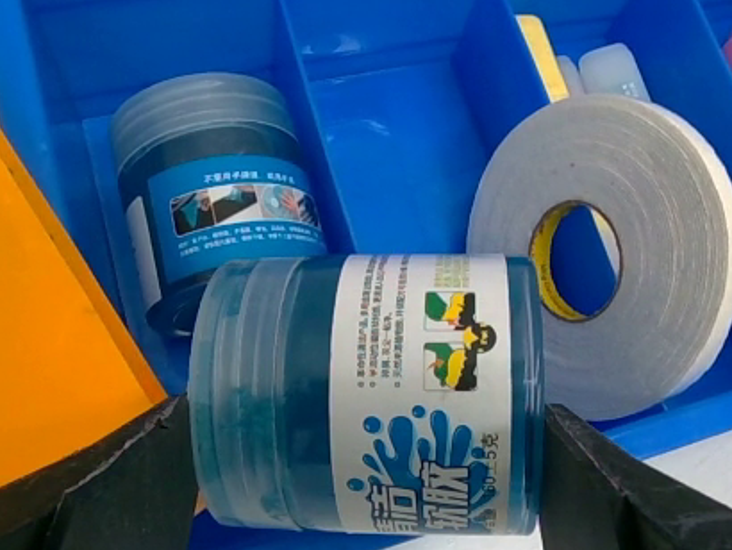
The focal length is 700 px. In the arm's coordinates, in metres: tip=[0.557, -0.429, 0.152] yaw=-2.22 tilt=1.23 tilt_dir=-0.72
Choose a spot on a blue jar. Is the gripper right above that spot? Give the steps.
Blue jar: pixel (365, 390)
Where the gripper would land: (368, 417)
Error right in the picture ≈ -0.004 m
Error up in the picture ≈ 0.001 m
Picture right, in the arm's axes = (cos(yaw), sin(yaw)) = (cos(-2.22), sin(-2.22)) = (-0.605, -0.797)
Picture up, in the arm's axes = (-sin(yaw), cos(yaw)) = (0.797, -0.605)
Move = error right · picture right + error up · picture up = -0.004 · (-0.605, -0.797) + 0.001 · (0.797, -0.605) = (0.003, 0.003) m
Goal = tip + move = (0.557, -0.429) + (0.003, 0.003) = (0.560, -0.426) m
Distance to move = √(0.003² + 0.003²) = 0.004 m
Lined up (within 0.02 m)? 0.004 < 0.02, so yes
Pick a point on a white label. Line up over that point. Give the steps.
White label: pixel (420, 402)
Where the gripper would land: (368, 417)
Error right in the picture ≈ 0.006 m
Error up in the picture ≈ -0.002 m
Picture right, in the arm's axes = (cos(yaw), sin(yaw)) = (cos(-2.22), sin(-2.22)) = (-0.605, -0.797)
Picture up, in the arm's axes = (-sin(yaw), cos(yaw)) = (0.797, -0.605)
Move = error right · picture right + error up · picture up = 0.006 · (-0.605, -0.797) + (-0.002) · (0.797, -0.605) = (-0.005, -0.004) m
Goal = tip + move = (0.557, -0.429) + (-0.005, -0.004) = (0.552, -0.433) m
Distance to move = √((-0.005)² + (-0.004)²) = 0.006 m
Lined up before the move (within 0.02 m)? 0.006 < 0.02, so yes
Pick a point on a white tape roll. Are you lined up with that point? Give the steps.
White tape roll: pixel (615, 154)
Where the gripper would land: (368, 417)
Error right in the picture ≈ 0.081 m
Error up in the picture ≈ 0.093 m
Picture right, in the arm's axes = (cos(yaw), sin(yaw)) = (cos(-2.22), sin(-2.22)) = (-0.605, -0.797)
Picture up, in the arm's axes = (-sin(yaw), cos(yaw)) = (0.797, -0.605)
Move = error right · picture right + error up · picture up = 0.081 · (-0.605, -0.797) + 0.093 · (0.797, -0.605) = (0.025, -0.121) m
Goal = tip + move = (0.557, -0.429) + (0.025, -0.121) = (0.582, -0.550) m
Distance to move = √(0.025² + (-0.121)²) = 0.124 m
Lined up (within 0.02 m)? 0.124 ≥ 0.02, so no
